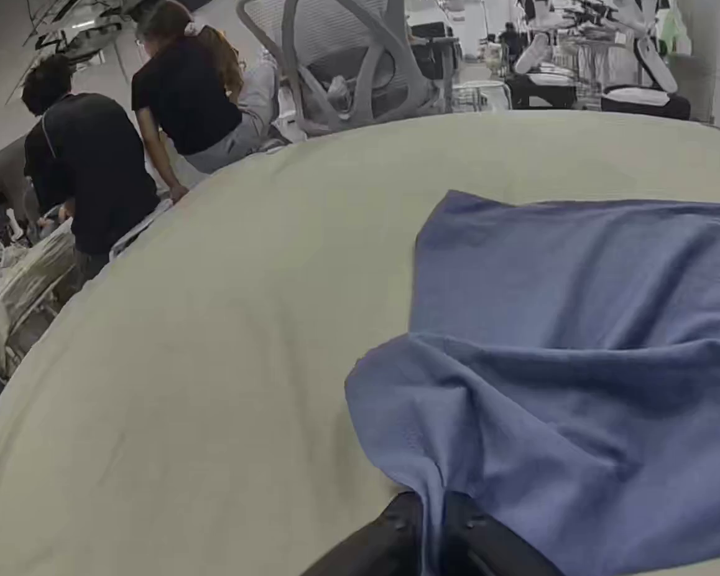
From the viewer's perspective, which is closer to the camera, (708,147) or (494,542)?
(494,542)

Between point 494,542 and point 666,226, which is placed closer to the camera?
point 494,542

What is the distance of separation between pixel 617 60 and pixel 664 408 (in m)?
3.639

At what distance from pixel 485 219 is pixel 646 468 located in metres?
0.270

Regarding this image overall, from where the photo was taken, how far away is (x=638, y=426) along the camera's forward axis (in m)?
0.128

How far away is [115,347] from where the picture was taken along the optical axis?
37.7cm

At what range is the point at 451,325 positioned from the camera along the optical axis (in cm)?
22.7

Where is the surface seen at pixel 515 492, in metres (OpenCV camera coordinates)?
(0.064, 0.087, 0.122)

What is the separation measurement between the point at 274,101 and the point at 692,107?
10.807 ft

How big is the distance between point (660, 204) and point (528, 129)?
1.327 feet

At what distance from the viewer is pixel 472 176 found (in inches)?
17.61

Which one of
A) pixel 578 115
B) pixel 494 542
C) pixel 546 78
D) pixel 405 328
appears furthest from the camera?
pixel 546 78

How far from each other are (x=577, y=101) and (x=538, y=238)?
139.31 inches

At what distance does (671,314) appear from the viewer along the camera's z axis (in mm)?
172

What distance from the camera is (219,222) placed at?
60.3 cm

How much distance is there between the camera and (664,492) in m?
0.097

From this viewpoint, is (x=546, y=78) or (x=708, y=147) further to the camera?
(x=546, y=78)

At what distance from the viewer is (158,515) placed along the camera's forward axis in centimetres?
17.7

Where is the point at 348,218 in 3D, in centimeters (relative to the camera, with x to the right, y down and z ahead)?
(-1.5, -8.4, 43.0)

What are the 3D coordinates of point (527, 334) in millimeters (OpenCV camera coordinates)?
(101, 26, 196)

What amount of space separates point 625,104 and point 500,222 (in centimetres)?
271.5

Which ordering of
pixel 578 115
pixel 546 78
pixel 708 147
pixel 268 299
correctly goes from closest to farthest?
pixel 268 299 → pixel 708 147 → pixel 578 115 → pixel 546 78

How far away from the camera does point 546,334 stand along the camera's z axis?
189 millimetres
